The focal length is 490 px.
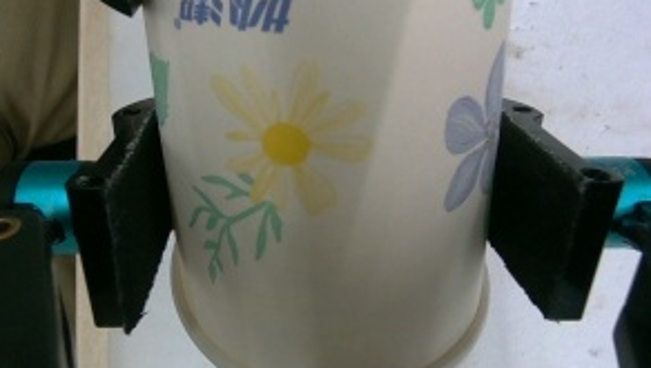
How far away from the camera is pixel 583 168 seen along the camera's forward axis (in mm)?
81

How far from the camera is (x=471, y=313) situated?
10.5 centimetres

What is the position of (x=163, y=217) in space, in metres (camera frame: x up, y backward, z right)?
(-0.007, -0.096, -0.033)

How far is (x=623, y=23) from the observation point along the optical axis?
0.788 ft

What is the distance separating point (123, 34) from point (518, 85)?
178 millimetres

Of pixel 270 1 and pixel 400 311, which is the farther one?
pixel 400 311

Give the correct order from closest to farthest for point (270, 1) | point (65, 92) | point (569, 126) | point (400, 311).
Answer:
1. point (270, 1)
2. point (400, 311)
3. point (569, 126)
4. point (65, 92)

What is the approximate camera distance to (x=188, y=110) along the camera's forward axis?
7.8 centimetres

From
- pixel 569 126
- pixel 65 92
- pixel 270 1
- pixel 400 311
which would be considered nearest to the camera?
pixel 270 1

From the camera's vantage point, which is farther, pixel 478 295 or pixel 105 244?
pixel 478 295

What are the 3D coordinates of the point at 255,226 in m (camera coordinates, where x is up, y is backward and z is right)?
(-0.007, -0.081, -0.012)

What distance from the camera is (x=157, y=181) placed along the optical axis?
0.303 ft

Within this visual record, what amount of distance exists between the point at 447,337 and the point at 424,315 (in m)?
0.01

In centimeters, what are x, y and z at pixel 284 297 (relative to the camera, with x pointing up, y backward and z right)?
(-2.0, -8.6, -0.7)

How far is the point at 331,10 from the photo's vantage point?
0.07 meters

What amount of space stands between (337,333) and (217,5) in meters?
0.06

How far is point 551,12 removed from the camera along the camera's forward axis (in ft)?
0.77

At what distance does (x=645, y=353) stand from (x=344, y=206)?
0.05m

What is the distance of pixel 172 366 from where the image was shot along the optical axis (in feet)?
0.60

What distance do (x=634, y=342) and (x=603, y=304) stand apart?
0.16 meters

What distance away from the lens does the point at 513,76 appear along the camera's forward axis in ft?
0.74

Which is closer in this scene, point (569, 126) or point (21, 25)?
point (569, 126)
